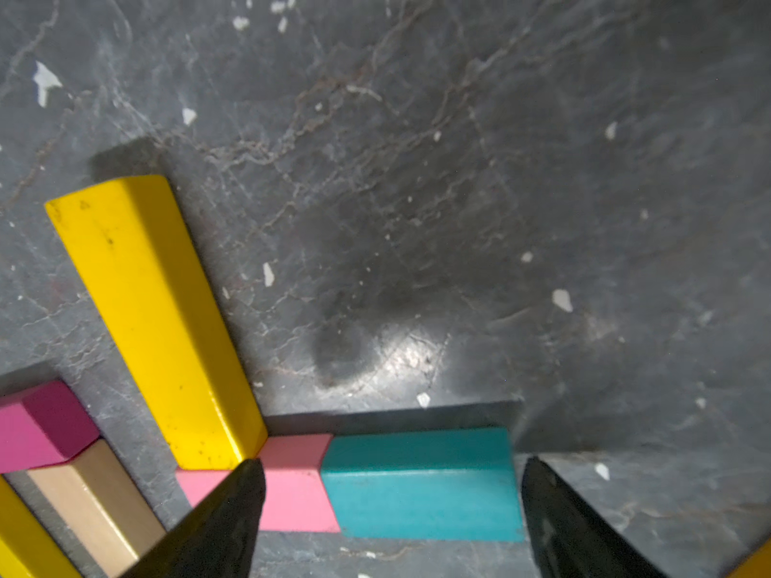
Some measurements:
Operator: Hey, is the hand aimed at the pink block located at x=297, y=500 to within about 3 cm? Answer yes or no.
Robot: No
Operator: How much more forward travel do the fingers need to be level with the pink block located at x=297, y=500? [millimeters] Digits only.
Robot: 7
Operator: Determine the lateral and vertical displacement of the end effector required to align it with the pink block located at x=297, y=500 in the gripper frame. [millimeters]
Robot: 36 left, 23 down
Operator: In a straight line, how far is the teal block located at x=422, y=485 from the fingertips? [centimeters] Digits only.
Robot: 0.8
